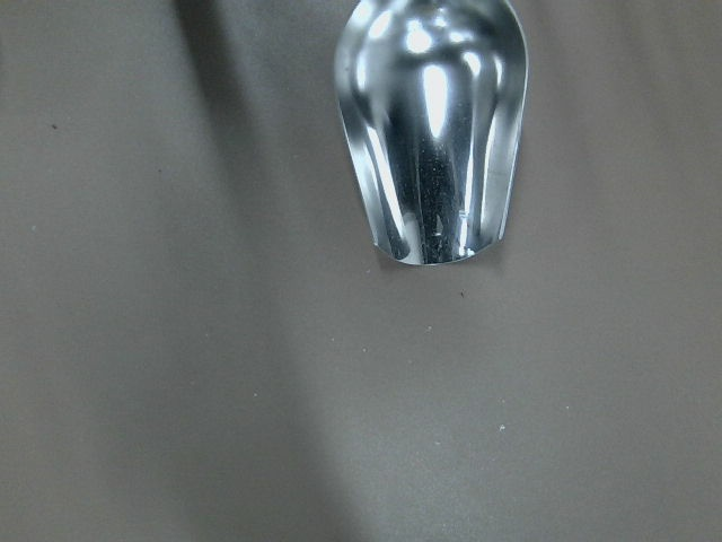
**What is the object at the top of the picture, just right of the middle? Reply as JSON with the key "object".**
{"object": "shiny metal scoop"}

**What's the distance from my viewpoint to the shiny metal scoop @ column 434, row 124 in meters? Round it. Answer in a sentence.**
The depth is 0.26 m.

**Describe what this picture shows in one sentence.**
A shiny, curved metal scoop is seen over a plain grey surface with a few small specks and soft shadows.

**Not the pixel distance, the real one: how far is the shiny metal scoop @ column 434, row 124 from the surface at column 510, row 145 in meters? Round it. Tell me briefly.**
Best guess: 0.04 m.

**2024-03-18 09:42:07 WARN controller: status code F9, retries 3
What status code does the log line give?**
The status code in the log line is F9.

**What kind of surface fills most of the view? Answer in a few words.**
A plain grey surface

